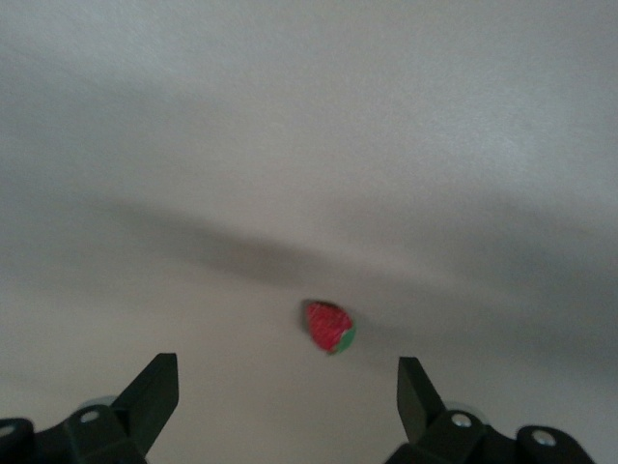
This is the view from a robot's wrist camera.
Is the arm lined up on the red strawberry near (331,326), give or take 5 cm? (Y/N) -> Y
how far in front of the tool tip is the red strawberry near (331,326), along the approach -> 8.8 cm
